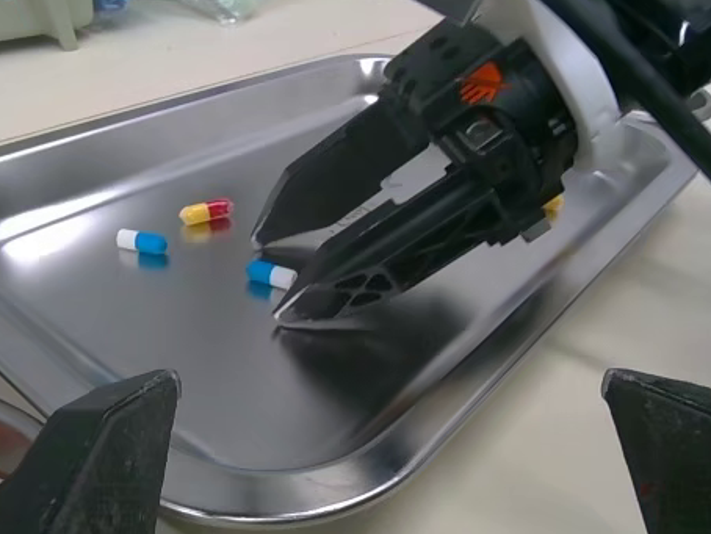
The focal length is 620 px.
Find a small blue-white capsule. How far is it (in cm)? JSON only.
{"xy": [146, 243], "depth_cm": 22.8}
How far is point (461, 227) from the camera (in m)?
0.175
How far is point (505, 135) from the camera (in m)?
0.159
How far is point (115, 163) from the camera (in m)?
0.270
